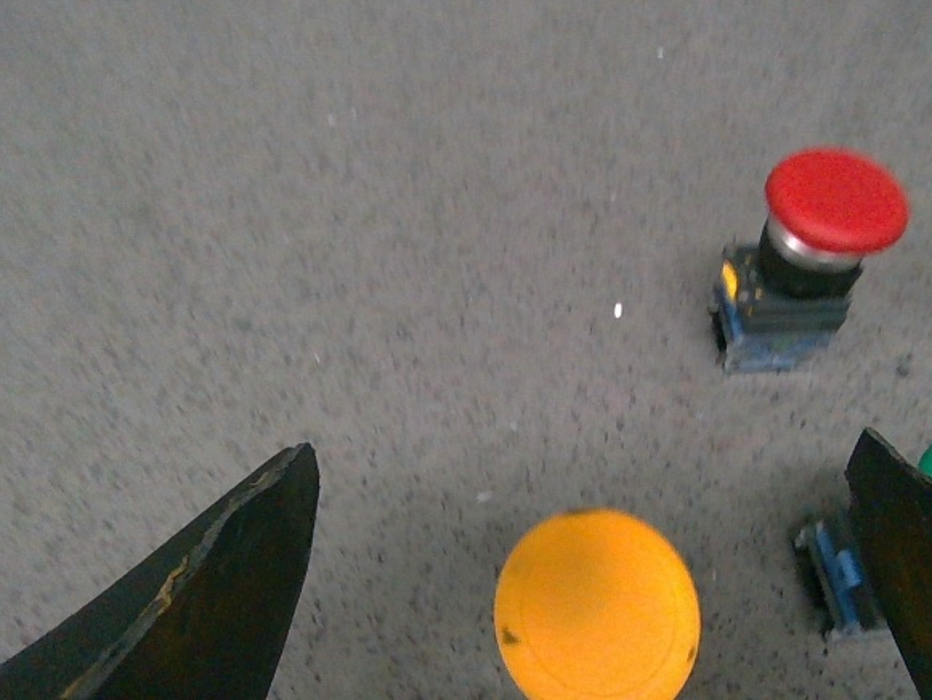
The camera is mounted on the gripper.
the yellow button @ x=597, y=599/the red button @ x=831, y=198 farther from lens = red button
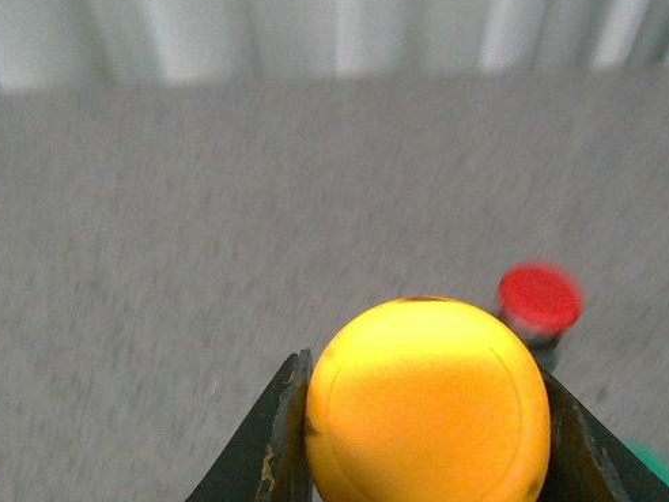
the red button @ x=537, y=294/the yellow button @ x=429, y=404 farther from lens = red button
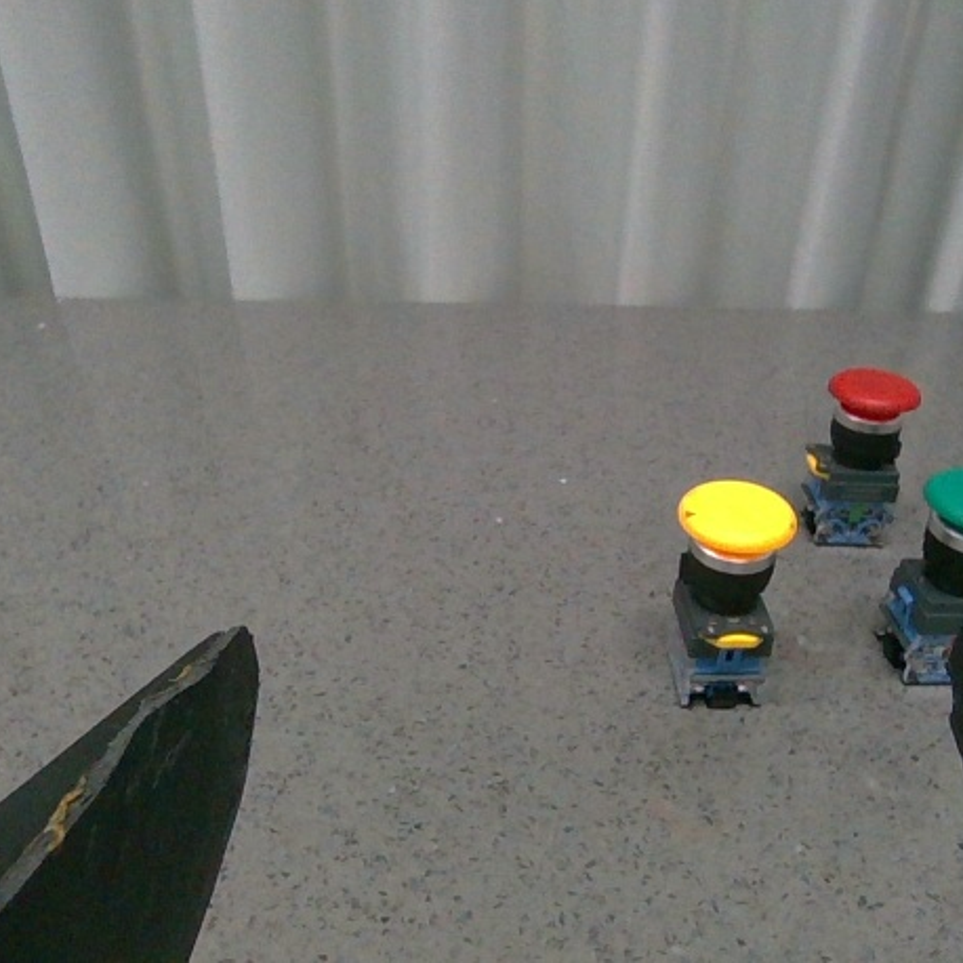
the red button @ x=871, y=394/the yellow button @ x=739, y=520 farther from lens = red button
